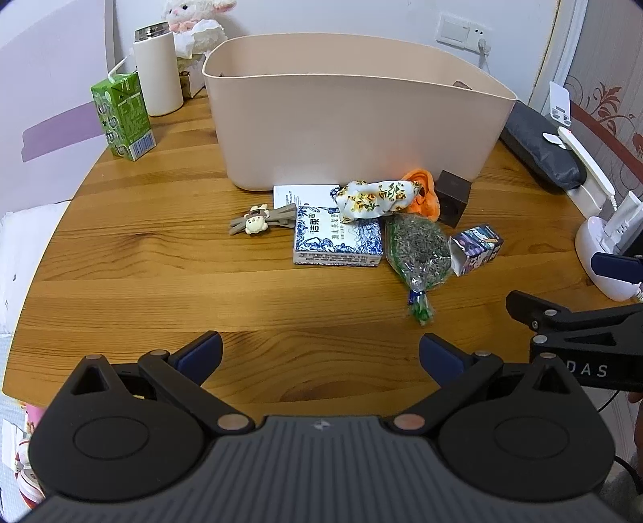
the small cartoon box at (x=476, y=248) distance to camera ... 8.5 inches.
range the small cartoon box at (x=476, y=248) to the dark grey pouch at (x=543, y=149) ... 10.4 inches.
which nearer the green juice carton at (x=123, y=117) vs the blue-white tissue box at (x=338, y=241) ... The blue-white tissue box.
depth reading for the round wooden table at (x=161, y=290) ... 8.1 inches.
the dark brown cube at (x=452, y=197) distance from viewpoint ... 9.5 inches.
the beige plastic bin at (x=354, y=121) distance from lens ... 8.3 inches.
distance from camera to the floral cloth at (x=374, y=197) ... 8.0 inches.
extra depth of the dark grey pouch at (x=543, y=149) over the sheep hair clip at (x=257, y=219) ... 3.5 inches.
